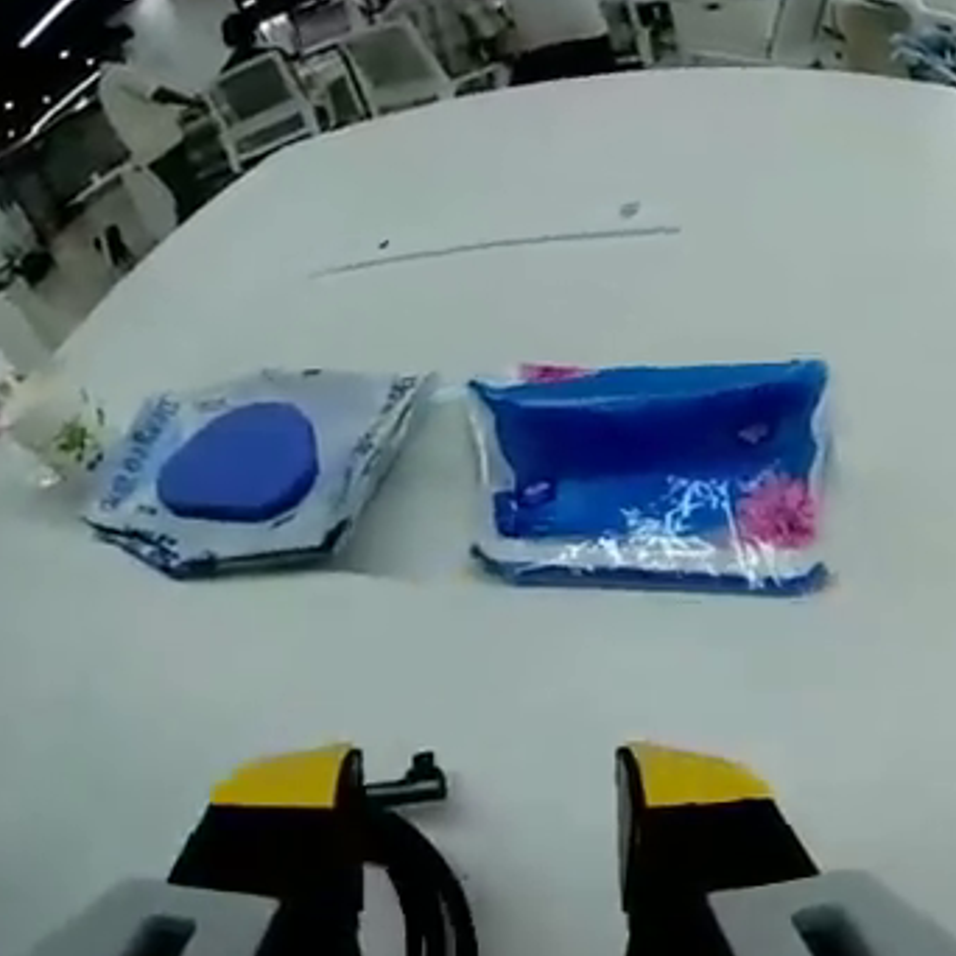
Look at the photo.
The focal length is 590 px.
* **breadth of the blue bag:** 8 centimetres.
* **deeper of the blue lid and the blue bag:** The blue lid.
